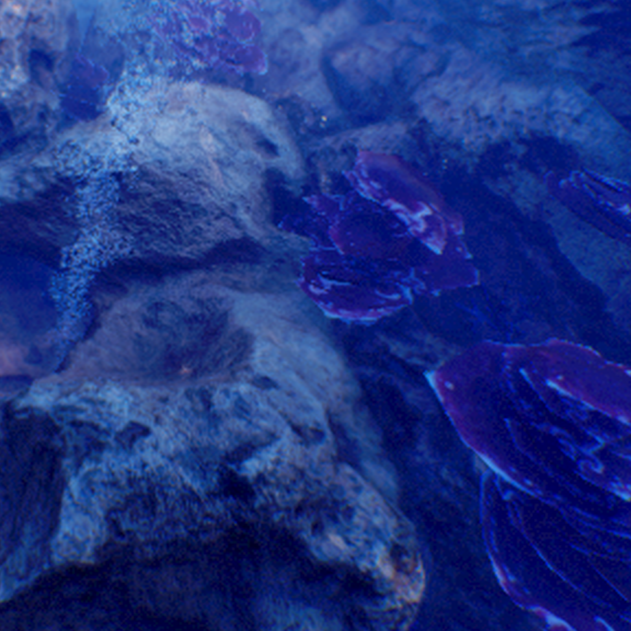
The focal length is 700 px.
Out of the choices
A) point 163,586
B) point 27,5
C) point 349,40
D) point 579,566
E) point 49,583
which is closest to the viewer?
point 49,583

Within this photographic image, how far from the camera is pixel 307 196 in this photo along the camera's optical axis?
6.04m

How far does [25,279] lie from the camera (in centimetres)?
683

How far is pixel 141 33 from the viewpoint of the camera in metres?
7.03

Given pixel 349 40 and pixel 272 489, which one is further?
pixel 349 40

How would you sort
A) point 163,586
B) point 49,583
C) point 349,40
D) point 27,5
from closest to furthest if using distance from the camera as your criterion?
1. point 49,583
2. point 163,586
3. point 27,5
4. point 349,40

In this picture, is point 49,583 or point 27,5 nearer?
point 49,583

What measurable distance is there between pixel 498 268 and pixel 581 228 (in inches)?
30.4

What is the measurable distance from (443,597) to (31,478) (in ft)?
10.4

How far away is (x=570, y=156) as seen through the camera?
6.21 metres

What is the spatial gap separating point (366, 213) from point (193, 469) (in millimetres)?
2753

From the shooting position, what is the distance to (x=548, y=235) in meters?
6.33

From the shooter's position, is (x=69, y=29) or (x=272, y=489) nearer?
(x=272, y=489)

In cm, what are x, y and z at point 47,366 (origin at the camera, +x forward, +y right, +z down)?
(643, -256, 48)

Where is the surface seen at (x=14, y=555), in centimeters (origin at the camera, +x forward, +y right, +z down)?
(367, -160, 125)

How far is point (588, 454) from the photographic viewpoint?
15.7 ft

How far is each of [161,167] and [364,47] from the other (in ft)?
10.3

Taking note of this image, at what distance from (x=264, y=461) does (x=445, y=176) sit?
3.72 meters

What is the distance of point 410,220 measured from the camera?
5455 mm

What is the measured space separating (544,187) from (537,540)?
2.69m

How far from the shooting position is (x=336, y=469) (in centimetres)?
440

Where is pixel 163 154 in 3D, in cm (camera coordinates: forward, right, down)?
(521, -119, -126)

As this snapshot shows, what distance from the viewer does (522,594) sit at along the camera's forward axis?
4810 millimetres
